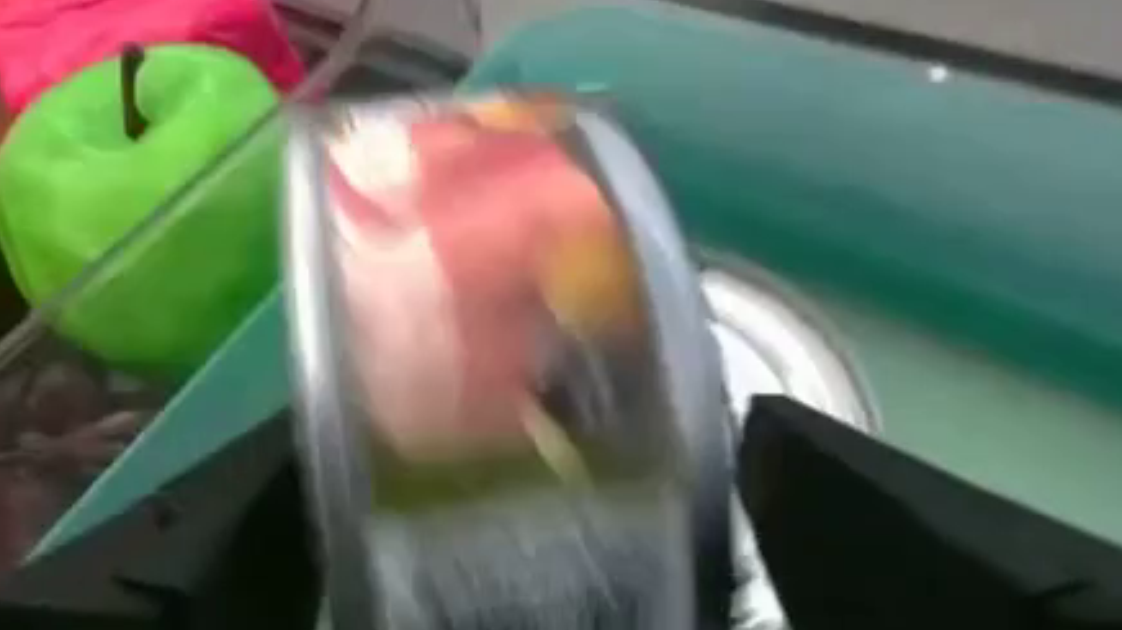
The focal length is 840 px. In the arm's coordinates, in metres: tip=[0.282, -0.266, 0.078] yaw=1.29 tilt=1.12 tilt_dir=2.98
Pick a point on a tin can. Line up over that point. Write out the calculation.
Tin can: pixel (505, 420)
Where the gripper would land: (537, 427)
Offset right in the image ~ 0.001 m
Offset up in the image ~ -0.017 m
Image right, in the arm's axes = (cos(yaw), sin(yaw)) = (cos(1.29), sin(1.29)) = (0.277, 0.961)
Image up, in the arm's axes = (-sin(yaw), cos(yaw)) = (-0.961, 0.277)
Move = offset right * image right + offset up * image up = 0.001 * (0.277, 0.961) + (-0.017) * (-0.961, 0.277) = (0.017, -0.004) m
Target = tip + move = (0.282, -0.266) + (0.017, -0.004) = (0.299, -0.270) m
Length of the move = sqrt(0.017**2 + (-0.004)**2) = 0.017 m
Lined up before moving (within 0.02 m)? 0.017 < 0.02, so yes
